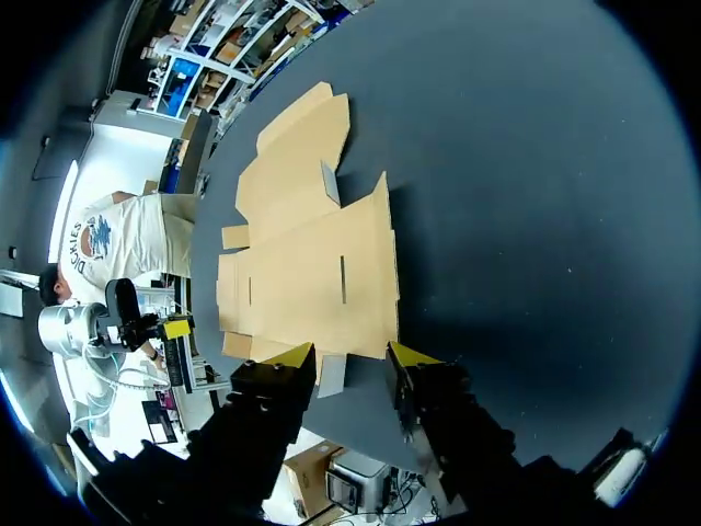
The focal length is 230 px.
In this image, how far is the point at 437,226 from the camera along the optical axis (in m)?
0.160

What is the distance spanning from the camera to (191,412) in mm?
2072

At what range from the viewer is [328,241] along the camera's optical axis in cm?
22.9

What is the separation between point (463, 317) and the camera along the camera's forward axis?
0.464 feet

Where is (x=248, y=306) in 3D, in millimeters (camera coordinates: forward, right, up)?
(331, -164, -67)

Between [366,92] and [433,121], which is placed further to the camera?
[366,92]

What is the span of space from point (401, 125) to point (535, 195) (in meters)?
0.133

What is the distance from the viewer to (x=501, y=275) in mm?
128

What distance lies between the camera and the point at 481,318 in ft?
0.439

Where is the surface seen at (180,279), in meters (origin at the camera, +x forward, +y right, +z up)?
(1.088, -1.025, -0.097)

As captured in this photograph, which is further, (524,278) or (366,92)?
(366,92)

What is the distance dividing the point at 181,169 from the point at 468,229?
2081 millimetres

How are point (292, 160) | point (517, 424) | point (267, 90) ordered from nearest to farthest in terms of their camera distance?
1. point (517, 424)
2. point (292, 160)
3. point (267, 90)

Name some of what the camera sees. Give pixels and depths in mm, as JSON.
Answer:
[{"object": "box", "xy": [311, 269], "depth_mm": 241}]

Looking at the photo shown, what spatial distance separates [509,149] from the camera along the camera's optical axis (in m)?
0.124

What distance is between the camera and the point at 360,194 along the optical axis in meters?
0.207

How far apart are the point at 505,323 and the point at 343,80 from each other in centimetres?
33.3

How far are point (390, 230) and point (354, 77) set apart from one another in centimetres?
24.1
